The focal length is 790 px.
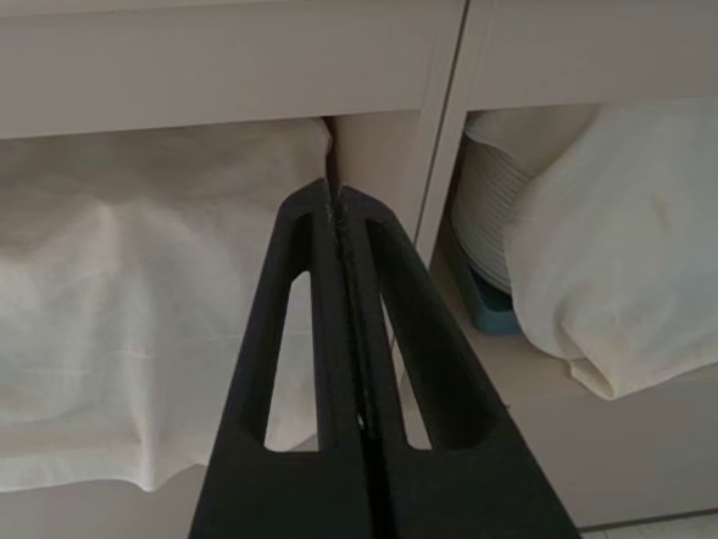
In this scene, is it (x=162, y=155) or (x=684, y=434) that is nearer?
(x=162, y=155)

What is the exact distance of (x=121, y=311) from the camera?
0.728 m

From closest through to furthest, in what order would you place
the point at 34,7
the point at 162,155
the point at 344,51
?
1. the point at 34,7
2. the point at 344,51
3. the point at 162,155

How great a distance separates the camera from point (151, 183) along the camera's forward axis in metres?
0.721

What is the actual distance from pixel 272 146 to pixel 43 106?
0.325 meters

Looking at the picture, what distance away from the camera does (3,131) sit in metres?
0.480

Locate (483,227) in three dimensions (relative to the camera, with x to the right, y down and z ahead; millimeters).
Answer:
(135, -47, 890)

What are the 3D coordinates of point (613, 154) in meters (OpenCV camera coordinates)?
(0.234, -0.108, 0.766)

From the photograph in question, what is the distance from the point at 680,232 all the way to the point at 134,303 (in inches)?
21.68

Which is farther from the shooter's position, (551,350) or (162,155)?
(551,350)

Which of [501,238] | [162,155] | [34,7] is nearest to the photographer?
[34,7]

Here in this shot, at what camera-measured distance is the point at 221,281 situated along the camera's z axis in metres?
0.761

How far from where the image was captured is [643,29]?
0.539m

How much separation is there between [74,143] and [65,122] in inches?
10.38

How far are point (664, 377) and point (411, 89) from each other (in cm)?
52.4

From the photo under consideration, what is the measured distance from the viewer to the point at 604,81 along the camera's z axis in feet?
1.869

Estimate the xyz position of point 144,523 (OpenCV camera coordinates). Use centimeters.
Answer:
(-24.7, 29.3, 90.7)

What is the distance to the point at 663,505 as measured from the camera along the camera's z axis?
1.193 meters

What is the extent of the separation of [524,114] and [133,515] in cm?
60.3

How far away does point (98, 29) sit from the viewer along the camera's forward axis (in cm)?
44.2

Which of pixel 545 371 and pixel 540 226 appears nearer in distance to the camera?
pixel 540 226

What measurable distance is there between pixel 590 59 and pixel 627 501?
78.4 centimetres

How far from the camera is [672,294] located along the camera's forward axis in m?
0.887
